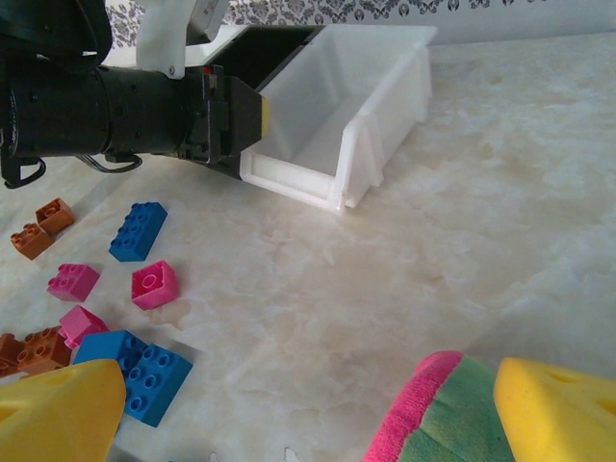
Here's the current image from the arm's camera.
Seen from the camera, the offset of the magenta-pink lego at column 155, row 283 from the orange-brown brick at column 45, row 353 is 0.08 m to the right, 0.06 m up and 0.02 m forward.
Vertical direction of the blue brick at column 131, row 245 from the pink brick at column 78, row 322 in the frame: up
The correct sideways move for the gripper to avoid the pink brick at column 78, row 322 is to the right.
